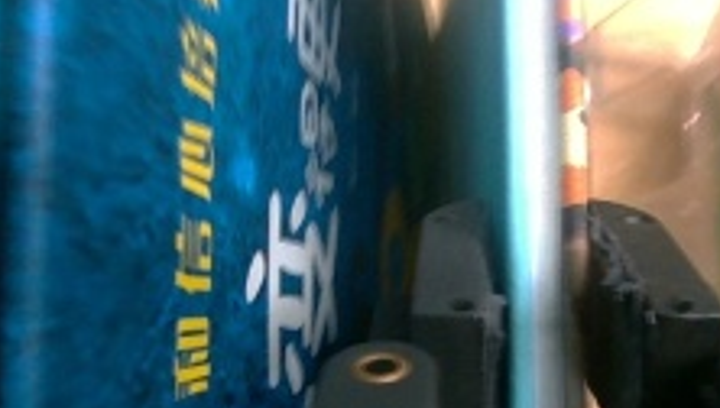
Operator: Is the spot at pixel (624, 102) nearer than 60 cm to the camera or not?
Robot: Yep
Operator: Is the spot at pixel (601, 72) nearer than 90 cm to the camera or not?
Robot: Yep
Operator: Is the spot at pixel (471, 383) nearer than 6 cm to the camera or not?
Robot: Nope
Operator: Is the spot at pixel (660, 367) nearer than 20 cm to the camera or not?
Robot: Yep
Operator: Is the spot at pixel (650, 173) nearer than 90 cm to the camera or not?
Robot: Yep
